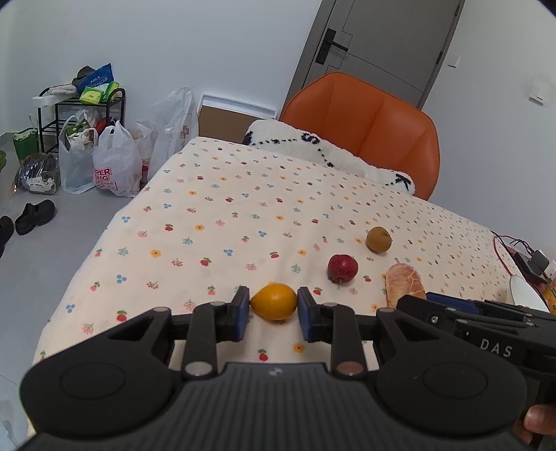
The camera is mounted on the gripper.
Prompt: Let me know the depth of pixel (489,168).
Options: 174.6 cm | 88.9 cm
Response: 88.9 cm

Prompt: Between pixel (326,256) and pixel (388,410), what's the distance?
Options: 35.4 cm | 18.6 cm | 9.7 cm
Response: 18.6 cm

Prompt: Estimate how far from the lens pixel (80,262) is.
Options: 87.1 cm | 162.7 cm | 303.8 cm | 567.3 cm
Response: 87.1 cm

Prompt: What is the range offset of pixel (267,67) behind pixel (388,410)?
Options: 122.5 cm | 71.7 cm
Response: 122.5 cm

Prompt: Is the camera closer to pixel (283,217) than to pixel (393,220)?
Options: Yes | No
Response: Yes

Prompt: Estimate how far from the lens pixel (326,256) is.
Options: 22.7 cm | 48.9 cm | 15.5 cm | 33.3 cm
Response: 22.7 cm

